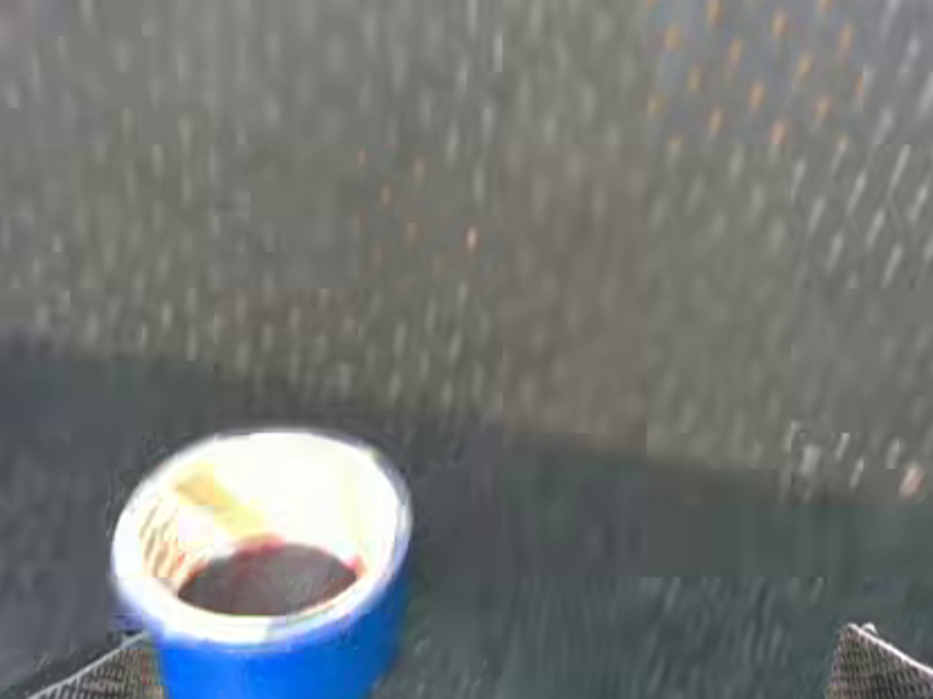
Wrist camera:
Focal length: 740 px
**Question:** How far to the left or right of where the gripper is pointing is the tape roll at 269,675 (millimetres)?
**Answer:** Maybe 65 millimetres left.

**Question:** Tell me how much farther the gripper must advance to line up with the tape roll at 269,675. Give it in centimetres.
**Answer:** Approximately 7.1 centimetres.

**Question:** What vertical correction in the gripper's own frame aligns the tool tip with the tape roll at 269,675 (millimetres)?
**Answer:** Shift 87 millimetres down.

